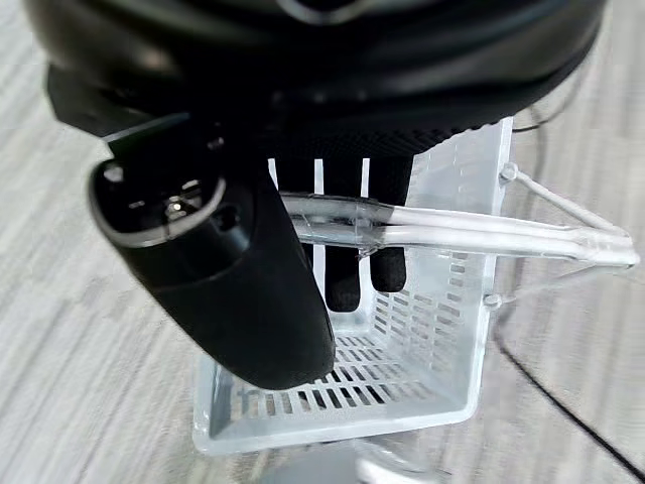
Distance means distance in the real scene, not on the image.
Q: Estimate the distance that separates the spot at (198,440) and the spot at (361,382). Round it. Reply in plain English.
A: ~17cm
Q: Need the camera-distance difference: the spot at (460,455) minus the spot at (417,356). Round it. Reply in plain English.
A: I'd say 24cm.
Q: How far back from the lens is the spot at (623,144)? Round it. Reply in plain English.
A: The spot at (623,144) sits about 77cm away.
